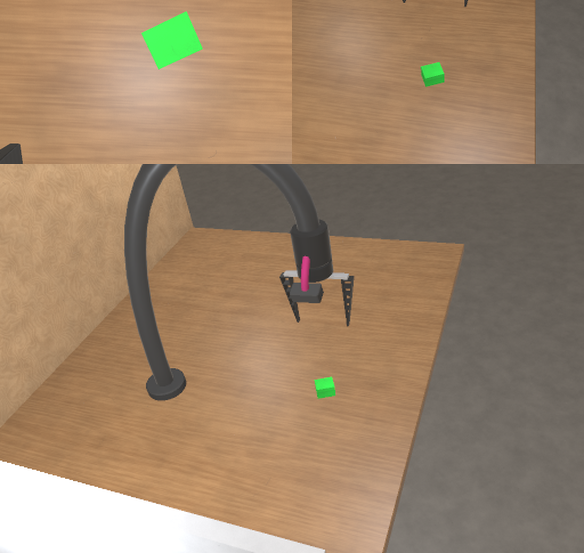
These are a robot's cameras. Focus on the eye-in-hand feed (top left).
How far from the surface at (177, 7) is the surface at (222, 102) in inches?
Approx. 3.7 inches
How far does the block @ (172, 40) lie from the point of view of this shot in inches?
Approx. 9.1 inches
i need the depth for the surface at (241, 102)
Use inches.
Approx. 10.4 inches
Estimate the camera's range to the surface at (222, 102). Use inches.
Approx. 10.5 inches
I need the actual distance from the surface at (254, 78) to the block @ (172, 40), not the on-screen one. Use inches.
Approx. 3.4 inches
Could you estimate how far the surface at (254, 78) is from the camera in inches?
Approx. 10.2 inches
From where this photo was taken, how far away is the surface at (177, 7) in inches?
Approx. 9.9 inches
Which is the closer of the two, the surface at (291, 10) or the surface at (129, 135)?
The surface at (291, 10)
